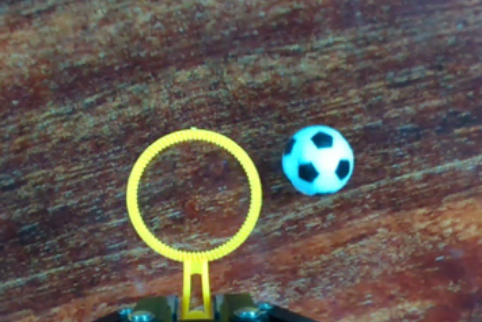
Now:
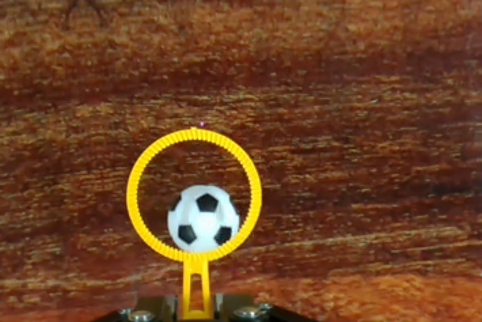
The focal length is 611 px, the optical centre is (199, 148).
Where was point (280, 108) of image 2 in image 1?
[370, 45]
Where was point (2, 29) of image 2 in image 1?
[95, 8]
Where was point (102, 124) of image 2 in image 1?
[202, 86]
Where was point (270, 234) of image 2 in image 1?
[379, 170]
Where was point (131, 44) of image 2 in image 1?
[217, 5]
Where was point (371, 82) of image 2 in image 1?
[454, 7]
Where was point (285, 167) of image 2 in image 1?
[384, 103]
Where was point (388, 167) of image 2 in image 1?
out of view
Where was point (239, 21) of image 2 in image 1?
out of view
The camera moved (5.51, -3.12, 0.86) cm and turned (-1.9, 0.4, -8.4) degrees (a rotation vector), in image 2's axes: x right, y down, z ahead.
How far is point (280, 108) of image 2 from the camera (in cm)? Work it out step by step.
Match in image 1: (370, 45)
Lens distortion: small
Without the rotation = (370, 45) rotated by (1.9, -0.4, 8.4) degrees = (381, 50)
Disparity in x = 381 - 280 = 101 px
Pixels from centre = 381 - 199 = 182 px
Depth = (focal length * move right - pixels from centre * move ahead) / disparity = (611 * 5.51 - 182 * 0.86) / 101 = (3366.61 - 156.52) / 101 = 3210.09 / 101 = 31.8 cm
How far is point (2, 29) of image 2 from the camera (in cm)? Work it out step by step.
Match in image 1: (95, 8)
Lens distortion: small
Without the rotation = (95, 8) rotated by (1.9, -0.4, 8.4) degrees = (113, -28)
Disparity in x = 113 - 2 = 111 px
Pixels from centre = 113 - 199 = -86 px
Depth = (focal length * move right - pixels from centre * move ahead) / disparity = (611 * 5.51 - (-86) * 0.86) / 111 = (3366.61 - (-73.96)) / 111 = 3440.57 / 111 = 31.0 cm
